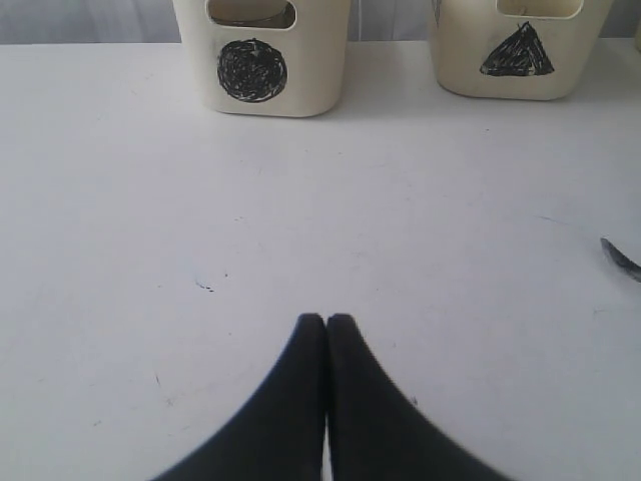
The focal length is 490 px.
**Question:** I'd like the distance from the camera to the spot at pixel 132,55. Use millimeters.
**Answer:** 629 mm.

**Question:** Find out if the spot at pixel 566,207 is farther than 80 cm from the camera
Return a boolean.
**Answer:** False

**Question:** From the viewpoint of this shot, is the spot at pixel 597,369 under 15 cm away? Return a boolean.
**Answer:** False

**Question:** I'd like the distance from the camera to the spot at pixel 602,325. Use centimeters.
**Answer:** 30.9 cm.

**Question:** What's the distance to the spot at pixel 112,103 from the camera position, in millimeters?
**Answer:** 529 mm.

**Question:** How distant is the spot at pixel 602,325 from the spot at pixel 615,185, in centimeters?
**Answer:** 16.8 cm.

